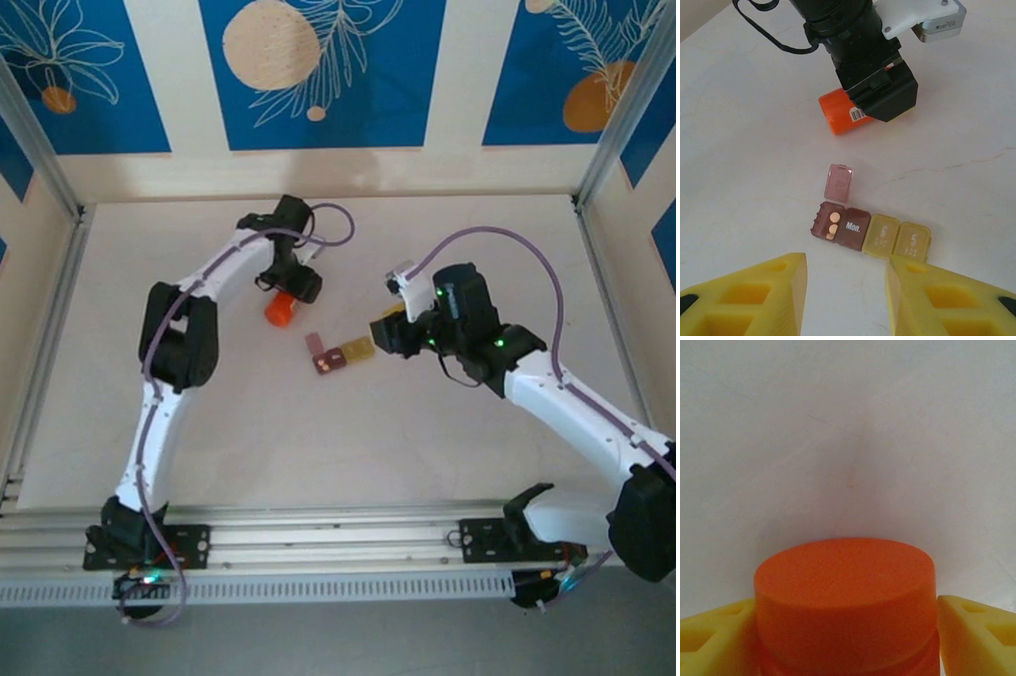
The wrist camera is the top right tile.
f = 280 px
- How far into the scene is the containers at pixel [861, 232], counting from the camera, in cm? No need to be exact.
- 27 centimeters
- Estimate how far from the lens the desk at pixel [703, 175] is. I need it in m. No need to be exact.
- 0.38 meters
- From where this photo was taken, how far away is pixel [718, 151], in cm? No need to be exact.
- 39 centimeters
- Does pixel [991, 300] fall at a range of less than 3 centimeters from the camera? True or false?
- false
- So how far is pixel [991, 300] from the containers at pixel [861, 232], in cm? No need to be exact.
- 21 centimeters
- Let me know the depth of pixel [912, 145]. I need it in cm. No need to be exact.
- 33 centimeters
